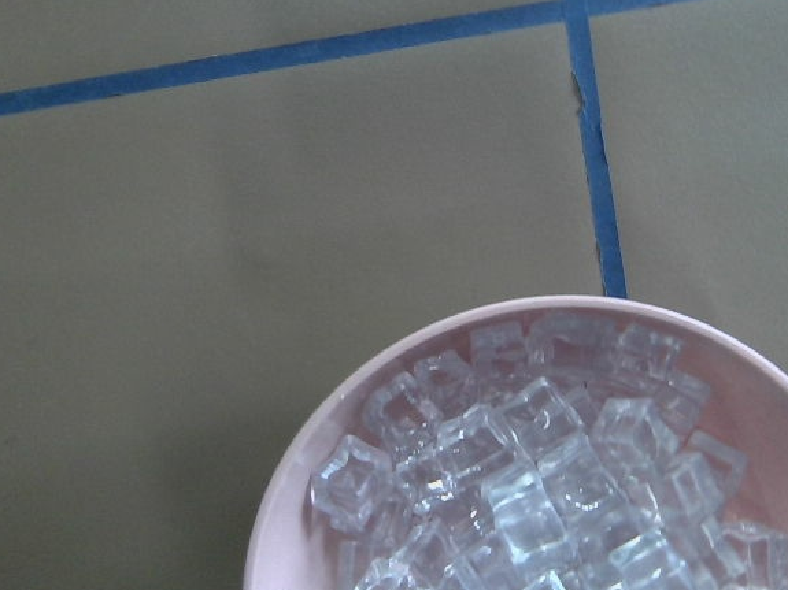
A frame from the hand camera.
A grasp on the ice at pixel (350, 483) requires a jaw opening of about 2.6 cm.
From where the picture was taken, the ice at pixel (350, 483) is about 23.6 cm away.
